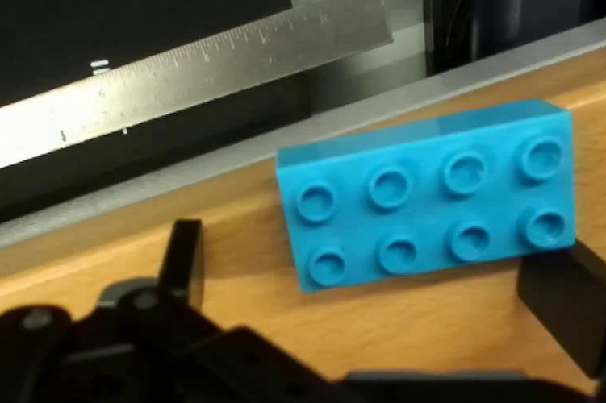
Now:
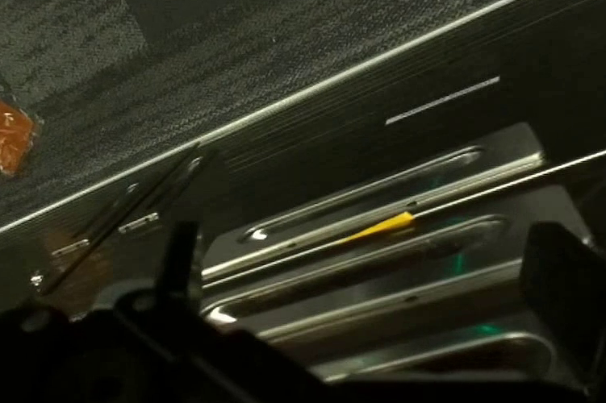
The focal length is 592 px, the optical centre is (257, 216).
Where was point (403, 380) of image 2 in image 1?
on the gripper
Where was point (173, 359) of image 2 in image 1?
on the gripper
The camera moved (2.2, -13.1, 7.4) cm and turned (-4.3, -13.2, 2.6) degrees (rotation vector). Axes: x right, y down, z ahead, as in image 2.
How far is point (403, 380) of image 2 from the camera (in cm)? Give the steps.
Same point in image 1: it moves with the camera, so can't triangulate
Estimated depth ≈ 9.7 cm
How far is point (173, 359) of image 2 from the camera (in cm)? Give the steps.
Same point in image 1: it moves with the camera, so can't triangulate
Estimated depth ≈ 9.6 cm
